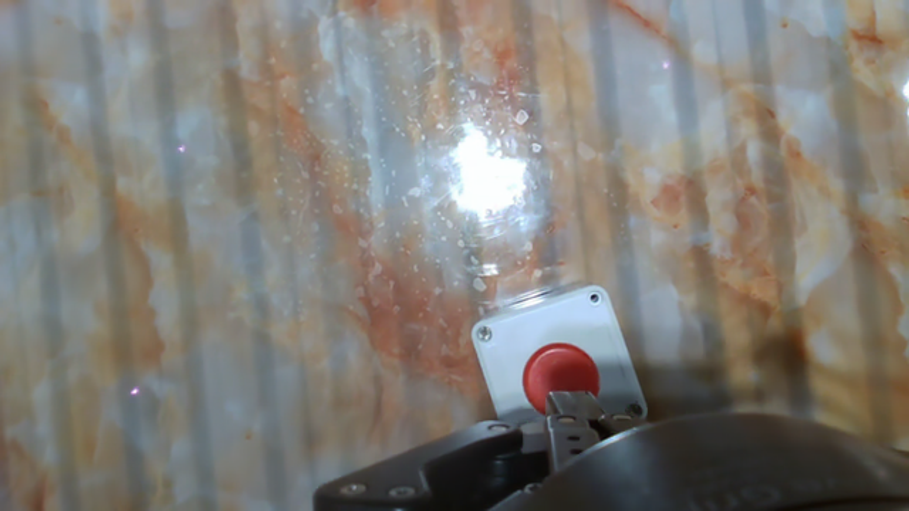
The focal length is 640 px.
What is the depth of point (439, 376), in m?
0.40
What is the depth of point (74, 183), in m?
0.41
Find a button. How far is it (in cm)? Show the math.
Pixel: (560, 369)
Opposite edges: (524, 387), (594, 362)
Size in pixels = √((594 - 524)² + (387 - 362)²) = 74 px
Actual size ≈ 3.4 cm
Depth = focal length · actual size / size in pixels = 640 · 3.4 / 74 = 29.4 cm
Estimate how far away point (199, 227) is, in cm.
40.5
